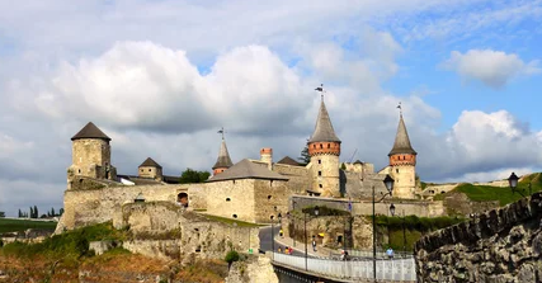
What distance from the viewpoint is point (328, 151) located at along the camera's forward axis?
71411mm

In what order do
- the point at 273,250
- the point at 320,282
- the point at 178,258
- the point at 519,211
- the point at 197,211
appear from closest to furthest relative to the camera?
the point at 519,211 < the point at 320,282 < the point at 273,250 < the point at 178,258 < the point at 197,211

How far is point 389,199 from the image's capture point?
69093 mm

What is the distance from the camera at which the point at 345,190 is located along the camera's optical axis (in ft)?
246

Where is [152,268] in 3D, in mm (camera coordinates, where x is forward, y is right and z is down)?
(53066, -8516, 9186)

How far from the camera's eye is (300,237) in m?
51.5

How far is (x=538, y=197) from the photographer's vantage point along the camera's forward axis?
7610 mm

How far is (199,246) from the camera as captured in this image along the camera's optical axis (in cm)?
4955

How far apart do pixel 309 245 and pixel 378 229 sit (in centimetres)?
864

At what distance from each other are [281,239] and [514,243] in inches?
1649

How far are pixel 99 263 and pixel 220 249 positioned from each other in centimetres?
1558

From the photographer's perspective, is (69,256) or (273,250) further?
(69,256)

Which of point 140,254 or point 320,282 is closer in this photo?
point 320,282

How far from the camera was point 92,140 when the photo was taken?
70.6 meters

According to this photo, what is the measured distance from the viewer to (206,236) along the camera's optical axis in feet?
160

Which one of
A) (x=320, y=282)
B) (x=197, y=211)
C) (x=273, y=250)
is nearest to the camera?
(x=320, y=282)

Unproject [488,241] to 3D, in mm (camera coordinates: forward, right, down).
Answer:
(8977, 2724, 1260)

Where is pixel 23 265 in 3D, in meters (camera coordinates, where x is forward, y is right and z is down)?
(65.98, -21.98, 11.08)

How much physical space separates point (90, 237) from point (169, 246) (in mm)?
12843

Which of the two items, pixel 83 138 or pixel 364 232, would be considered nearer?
pixel 364 232

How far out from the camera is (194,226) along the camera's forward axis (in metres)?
49.8

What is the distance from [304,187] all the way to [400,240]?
612 inches

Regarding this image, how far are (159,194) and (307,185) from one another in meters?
14.6
